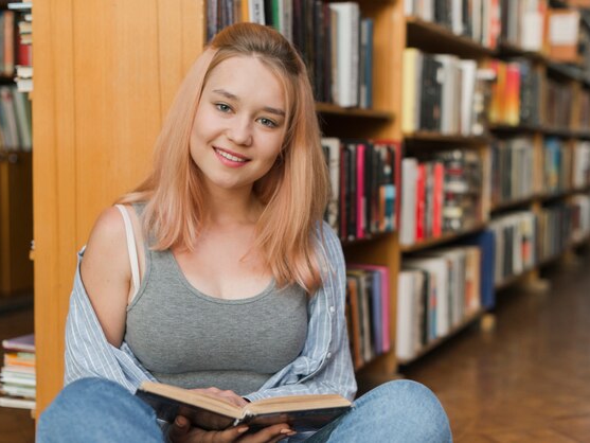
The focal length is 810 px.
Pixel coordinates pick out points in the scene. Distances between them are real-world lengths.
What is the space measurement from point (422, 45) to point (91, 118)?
6.98 feet

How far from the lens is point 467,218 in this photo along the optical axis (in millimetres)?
3605

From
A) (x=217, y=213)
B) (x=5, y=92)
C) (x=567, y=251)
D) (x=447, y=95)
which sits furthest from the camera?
(x=567, y=251)

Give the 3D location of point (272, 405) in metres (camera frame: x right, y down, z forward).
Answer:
(-0.04, 0.29, 1.29)

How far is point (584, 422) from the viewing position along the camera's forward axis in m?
2.56

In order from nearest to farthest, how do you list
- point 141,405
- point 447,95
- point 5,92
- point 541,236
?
point 141,405 < point 447,95 < point 5,92 < point 541,236

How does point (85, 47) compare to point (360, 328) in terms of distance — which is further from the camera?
point (360, 328)

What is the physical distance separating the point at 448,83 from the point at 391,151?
66 cm

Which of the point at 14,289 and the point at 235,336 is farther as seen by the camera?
the point at 14,289

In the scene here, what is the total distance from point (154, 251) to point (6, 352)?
2.80 ft

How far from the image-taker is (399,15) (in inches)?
110

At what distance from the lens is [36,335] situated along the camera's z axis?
1.95m

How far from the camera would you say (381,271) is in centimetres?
277

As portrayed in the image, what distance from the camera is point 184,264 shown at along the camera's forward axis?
1511mm

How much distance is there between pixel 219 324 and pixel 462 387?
1.69 meters

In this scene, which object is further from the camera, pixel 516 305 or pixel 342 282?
pixel 516 305

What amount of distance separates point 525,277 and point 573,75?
1.84m

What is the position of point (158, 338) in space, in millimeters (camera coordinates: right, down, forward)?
(-245, 210, 1457)

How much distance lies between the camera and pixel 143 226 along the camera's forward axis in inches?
58.4

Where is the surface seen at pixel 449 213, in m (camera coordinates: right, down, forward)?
(0.63, -0.03, 3.33)

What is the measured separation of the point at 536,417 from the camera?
103 inches

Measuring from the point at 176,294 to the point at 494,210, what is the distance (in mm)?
3679

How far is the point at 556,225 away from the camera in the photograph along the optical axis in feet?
18.4
